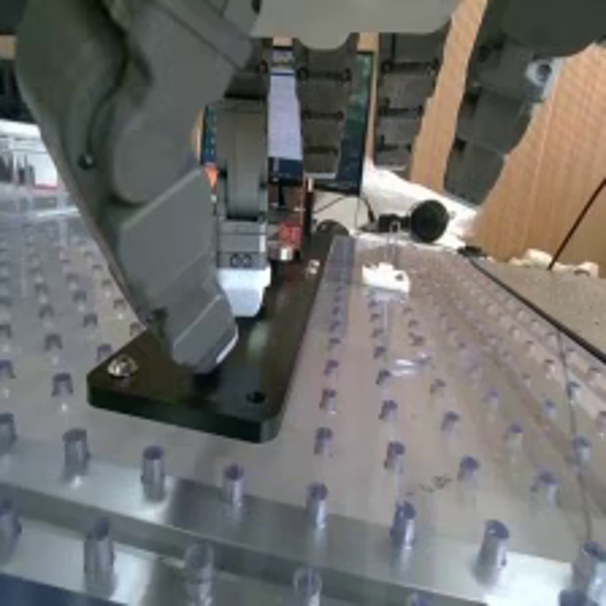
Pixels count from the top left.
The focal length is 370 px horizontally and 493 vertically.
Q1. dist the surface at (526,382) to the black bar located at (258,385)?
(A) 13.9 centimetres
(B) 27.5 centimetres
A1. (A)

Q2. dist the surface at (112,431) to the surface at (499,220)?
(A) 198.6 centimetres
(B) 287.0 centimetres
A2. (B)

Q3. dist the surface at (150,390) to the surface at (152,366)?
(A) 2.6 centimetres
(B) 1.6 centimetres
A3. (B)

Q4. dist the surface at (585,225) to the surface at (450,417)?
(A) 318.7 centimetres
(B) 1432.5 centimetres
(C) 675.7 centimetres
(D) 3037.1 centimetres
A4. (A)

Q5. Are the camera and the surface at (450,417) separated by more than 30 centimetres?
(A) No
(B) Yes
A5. (A)

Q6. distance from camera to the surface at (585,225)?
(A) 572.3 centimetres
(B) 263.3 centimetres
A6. (B)

